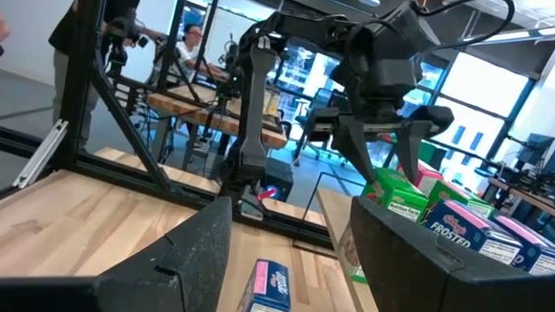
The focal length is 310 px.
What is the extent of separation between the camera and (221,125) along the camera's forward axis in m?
1.621

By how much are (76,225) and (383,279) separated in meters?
0.555

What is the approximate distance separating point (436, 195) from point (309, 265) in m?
0.285

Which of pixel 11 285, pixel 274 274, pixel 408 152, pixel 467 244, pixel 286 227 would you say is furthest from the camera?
pixel 286 227

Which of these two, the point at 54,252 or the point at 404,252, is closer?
the point at 404,252

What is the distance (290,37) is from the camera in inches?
22.94

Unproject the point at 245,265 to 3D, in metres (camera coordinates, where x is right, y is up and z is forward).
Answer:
(-0.058, -0.199, 0.558)

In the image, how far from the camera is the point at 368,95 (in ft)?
1.306

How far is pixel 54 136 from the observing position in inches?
23.71

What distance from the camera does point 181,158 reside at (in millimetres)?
2565

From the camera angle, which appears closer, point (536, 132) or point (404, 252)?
point (404, 252)

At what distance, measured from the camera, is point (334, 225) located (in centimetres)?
48.9

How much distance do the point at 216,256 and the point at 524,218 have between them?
14.494 feet

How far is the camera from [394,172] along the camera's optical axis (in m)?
0.409

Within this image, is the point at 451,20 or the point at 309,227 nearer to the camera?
the point at 309,227

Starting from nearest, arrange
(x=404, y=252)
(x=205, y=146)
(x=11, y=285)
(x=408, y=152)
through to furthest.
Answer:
(x=11, y=285), (x=404, y=252), (x=408, y=152), (x=205, y=146)

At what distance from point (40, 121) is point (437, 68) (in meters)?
4.782

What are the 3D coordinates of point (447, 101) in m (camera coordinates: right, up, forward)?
(2.409, 0.773, 4.443)

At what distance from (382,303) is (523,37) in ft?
17.110

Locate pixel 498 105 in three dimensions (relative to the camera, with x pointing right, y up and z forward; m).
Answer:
(3.127, 0.718, 4.443)

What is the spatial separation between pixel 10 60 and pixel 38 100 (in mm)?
841

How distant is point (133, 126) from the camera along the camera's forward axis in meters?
0.638

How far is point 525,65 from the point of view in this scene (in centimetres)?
435.1
